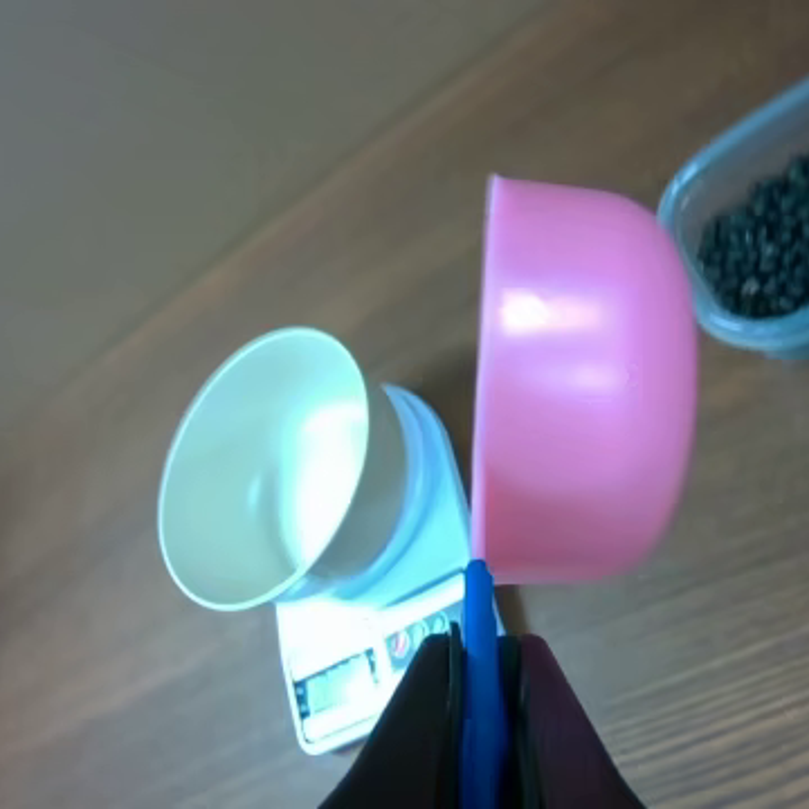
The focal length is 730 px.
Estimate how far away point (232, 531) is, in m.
0.467
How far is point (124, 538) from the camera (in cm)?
63.5
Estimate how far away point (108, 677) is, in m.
0.581
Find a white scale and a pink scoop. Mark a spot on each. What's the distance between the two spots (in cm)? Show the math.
White scale: at (356, 628), depth: about 43.9 cm
Pink scoop: at (580, 428), depth: about 8.8 cm
Gap across the image: about 16.0 cm
Depth gap = 43.9 - 8.8 = 35.1 cm
Distance = sqrt(gap across the image^2 + depth gap^2) = sqrt(16.0^2 + 35.1^2) = 38.6 cm
